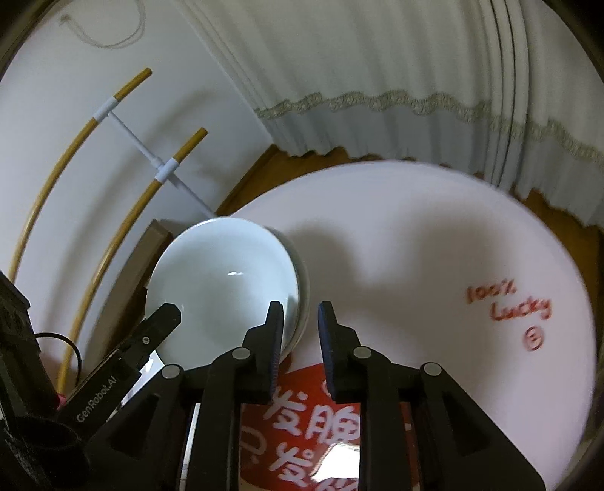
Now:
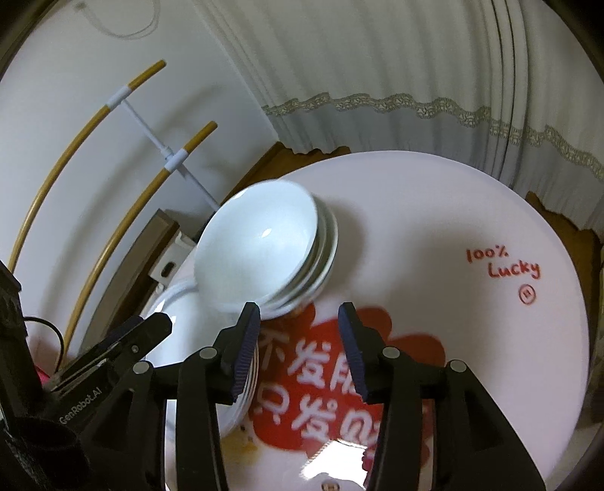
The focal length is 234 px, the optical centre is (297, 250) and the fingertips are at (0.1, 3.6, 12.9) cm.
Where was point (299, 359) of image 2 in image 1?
[275, 406]
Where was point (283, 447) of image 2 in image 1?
[261, 486]
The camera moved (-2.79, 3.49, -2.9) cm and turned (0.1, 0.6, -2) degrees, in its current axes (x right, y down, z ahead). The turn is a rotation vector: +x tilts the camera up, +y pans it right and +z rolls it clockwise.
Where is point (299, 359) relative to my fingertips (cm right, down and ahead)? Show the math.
In image 1: (275, 406)
Lens distortion: too large to triangulate
Depth ≈ 19.9 cm
Right of the camera ≈ 0.2 cm
Down from the camera ≈ 10.0 cm
From the fingertips = (right, down, depth) - fingertips = (0.2, 10.0, 19.9) - (0.1, 3.6, 12.9) = (0.1, 6.4, 7.0) cm
If I closed now, would that point be between the fingertips? no
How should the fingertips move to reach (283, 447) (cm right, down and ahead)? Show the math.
In image 1: (261, 486)
Lens distortion: too large to triangulate
Depth ≈ 15.5 cm
Right of the camera ≈ -1.2 cm
Down from the camera ≈ 17.7 cm
From the fingertips = (right, down, depth) - fingertips = (-1.2, 17.7, 15.5) - (0.1, 3.6, 12.9) = (-1.3, 14.1, 2.6) cm
If I closed now, would that point be between the fingertips? no
